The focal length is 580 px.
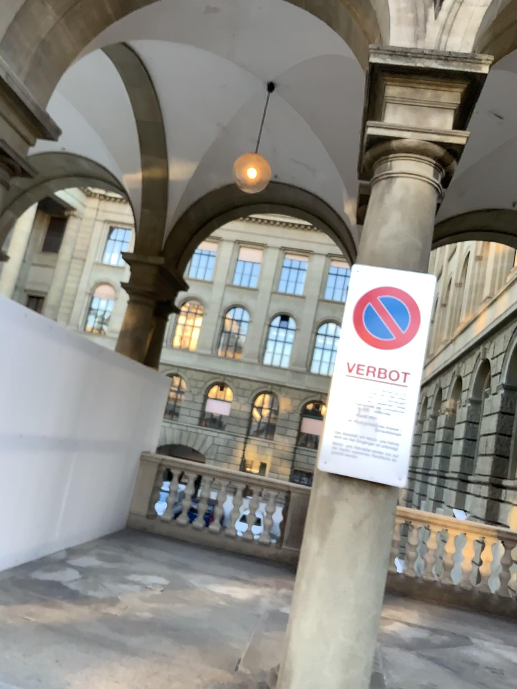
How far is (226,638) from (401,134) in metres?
3.56

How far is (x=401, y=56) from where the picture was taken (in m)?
2.97

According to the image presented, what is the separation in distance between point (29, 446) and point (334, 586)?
3223 millimetres

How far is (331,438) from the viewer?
2.70 meters

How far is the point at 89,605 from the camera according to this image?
13.8 feet

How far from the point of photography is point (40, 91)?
169 inches

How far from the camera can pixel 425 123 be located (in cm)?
296

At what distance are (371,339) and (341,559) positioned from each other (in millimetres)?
1015

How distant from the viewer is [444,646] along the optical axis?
4973 mm

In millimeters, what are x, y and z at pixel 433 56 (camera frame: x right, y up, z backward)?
(896, 1430, -2945)

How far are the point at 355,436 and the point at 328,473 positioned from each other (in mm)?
219

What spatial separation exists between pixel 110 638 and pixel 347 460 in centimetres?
222

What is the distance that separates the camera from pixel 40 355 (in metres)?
4.78

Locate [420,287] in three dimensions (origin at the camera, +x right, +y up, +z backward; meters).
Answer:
(0.78, 0.24, -2.78)

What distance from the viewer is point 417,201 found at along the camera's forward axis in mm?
2971

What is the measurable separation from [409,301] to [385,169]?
0.72 meters

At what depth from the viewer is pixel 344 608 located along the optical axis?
2.59m

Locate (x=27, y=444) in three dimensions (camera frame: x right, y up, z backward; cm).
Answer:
(-193, -90, -484)
